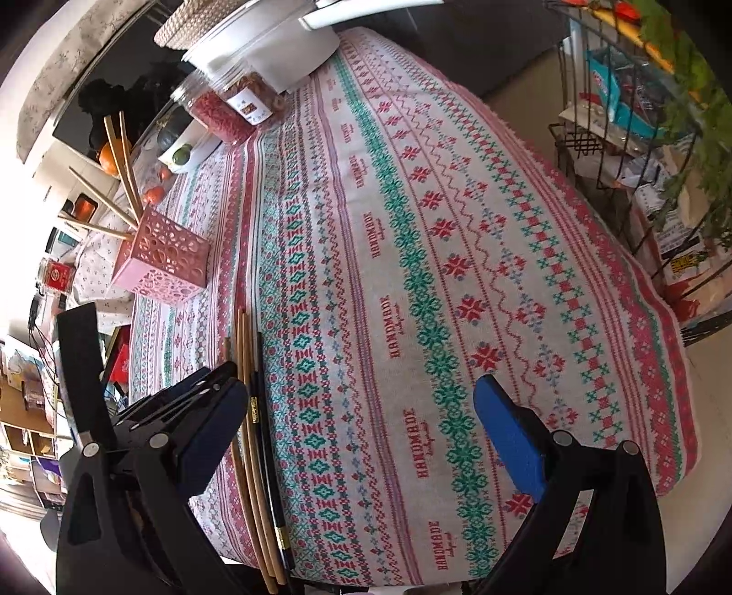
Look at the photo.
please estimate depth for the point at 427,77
The point at 427,77 sits about 23.2 cm away.

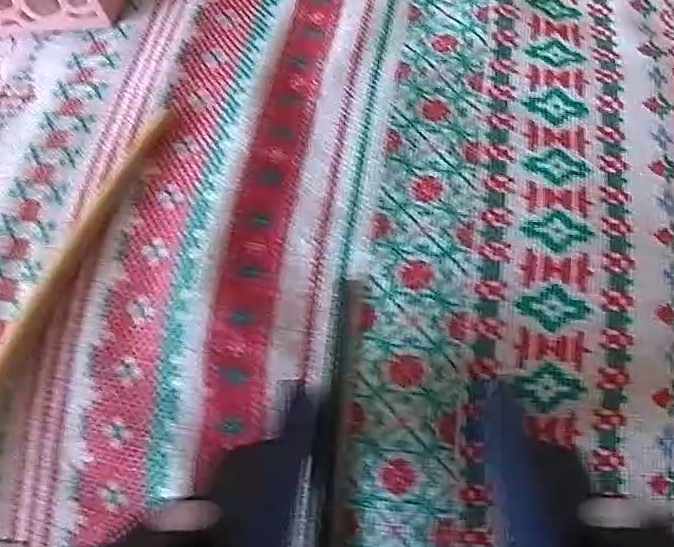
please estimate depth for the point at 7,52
The point at 7,52 sits about 18.0 cm away.

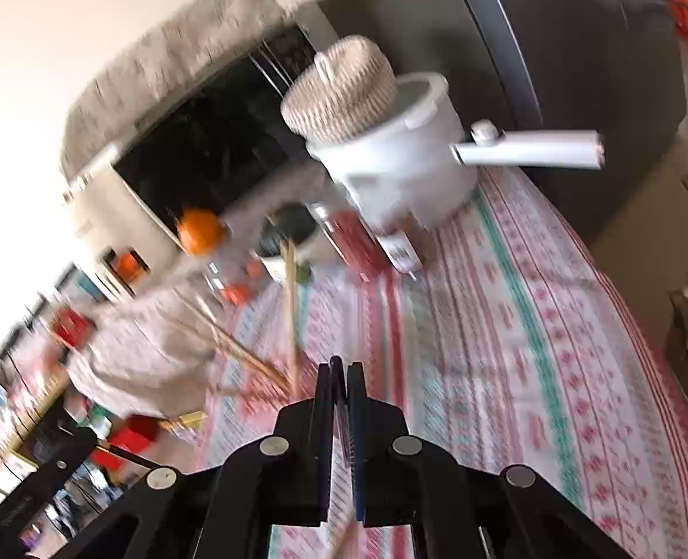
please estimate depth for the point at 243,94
The point at 243,94 sits about 60.4 cm away.

